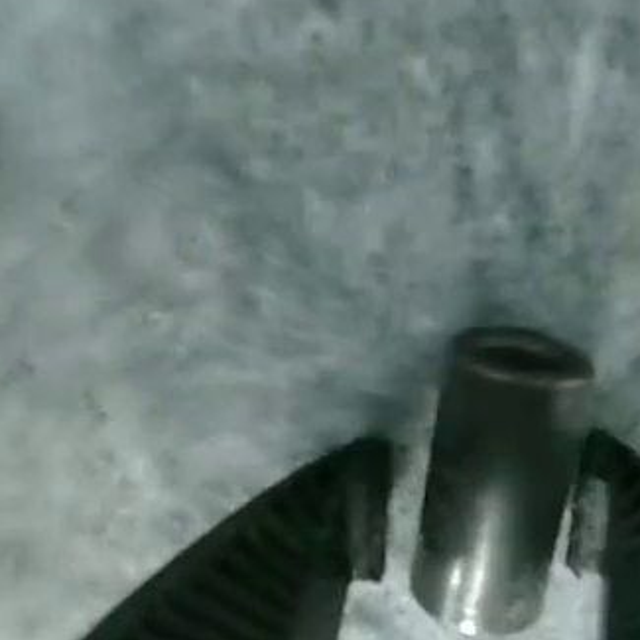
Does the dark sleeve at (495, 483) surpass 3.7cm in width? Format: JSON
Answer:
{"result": false}
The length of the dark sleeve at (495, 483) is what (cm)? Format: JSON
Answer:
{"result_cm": 3.6}
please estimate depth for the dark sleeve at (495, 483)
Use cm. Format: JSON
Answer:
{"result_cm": 9.8}
